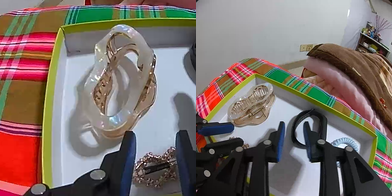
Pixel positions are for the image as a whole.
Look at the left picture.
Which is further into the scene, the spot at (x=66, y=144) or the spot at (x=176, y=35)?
the spot at (x=176, y=35)
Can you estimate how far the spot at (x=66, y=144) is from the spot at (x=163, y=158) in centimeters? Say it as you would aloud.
seven centimetres
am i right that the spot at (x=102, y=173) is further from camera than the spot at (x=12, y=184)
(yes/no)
no
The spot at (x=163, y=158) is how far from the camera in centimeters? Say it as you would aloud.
thirteen centimetres
